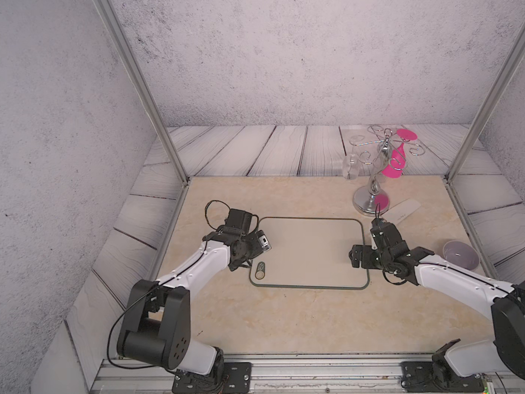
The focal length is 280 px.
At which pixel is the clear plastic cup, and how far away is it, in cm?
(350, 166), 108.7 cm
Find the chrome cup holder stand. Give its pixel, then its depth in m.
(371, 201), 1.131 m
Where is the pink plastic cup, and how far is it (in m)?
(398, 158), 1.026 m
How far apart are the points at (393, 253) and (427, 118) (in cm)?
62.7
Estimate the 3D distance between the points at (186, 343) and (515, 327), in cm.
52.2
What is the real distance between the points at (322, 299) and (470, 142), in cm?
83.2
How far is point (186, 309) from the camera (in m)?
0.457
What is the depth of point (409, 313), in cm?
86.2
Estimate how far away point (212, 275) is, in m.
0.580
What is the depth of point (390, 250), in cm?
68.6
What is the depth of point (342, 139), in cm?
113.2
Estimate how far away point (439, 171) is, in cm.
125.9
